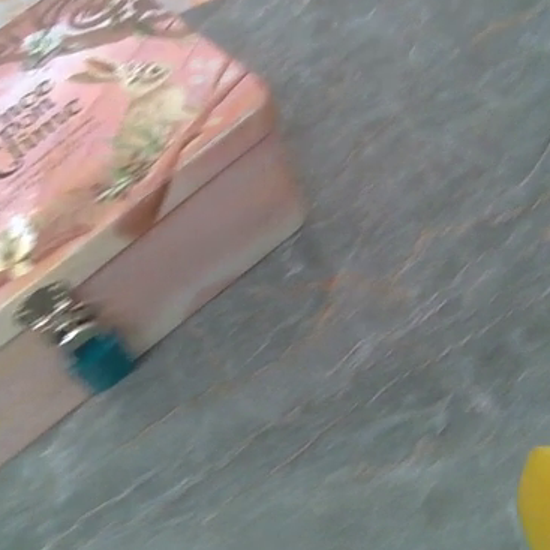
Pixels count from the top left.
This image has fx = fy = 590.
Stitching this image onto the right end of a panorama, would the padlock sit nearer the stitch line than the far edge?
yes
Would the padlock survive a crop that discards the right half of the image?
yes
